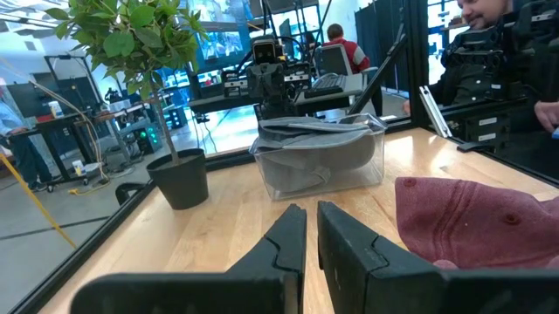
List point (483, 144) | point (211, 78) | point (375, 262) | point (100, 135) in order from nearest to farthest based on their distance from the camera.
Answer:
1. point (375, 262)
2. point (483, 144)
3. point (211, 78)
4. point (100, 135)

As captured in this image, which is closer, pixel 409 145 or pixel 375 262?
pixel 375 262

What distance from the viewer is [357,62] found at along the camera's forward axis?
302.7 centimetres

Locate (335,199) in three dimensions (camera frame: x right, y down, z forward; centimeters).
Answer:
(9.5, 6.9, 49.7)

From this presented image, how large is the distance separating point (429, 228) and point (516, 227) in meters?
0.052

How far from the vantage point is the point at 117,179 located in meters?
3.873

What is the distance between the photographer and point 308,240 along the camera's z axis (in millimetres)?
403

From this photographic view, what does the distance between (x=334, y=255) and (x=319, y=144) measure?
0.380m

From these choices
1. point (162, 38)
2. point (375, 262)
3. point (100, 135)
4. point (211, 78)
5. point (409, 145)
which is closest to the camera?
point (375, 262)

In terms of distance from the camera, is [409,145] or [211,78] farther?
[211,78]

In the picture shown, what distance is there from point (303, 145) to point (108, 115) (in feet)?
15.340

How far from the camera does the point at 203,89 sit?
1340 millimetres

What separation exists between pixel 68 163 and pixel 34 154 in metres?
0.382

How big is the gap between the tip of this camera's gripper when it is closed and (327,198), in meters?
0.407

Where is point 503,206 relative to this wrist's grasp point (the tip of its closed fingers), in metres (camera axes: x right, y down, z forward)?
(0.139, 0.012, 0.079)

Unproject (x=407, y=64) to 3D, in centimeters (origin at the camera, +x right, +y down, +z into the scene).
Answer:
(32.1, -24.5, 71.7)

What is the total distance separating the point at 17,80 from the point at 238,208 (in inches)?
184.43

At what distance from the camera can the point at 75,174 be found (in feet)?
12.809

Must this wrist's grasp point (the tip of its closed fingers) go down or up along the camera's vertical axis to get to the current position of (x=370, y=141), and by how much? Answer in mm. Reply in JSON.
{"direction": "up", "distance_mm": 51}

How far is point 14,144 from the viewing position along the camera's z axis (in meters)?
3.586

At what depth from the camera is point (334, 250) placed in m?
0.081

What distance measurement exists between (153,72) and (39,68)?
4.755 meters

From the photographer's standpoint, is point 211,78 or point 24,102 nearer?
point 211,78

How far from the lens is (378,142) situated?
503mm

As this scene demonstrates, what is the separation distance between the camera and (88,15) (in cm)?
43.0

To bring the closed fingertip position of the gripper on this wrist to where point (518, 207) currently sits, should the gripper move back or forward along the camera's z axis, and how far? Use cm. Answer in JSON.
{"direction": "forward", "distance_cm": 7.6}

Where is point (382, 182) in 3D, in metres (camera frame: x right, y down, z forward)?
(0.184, 0.042, 0.517)
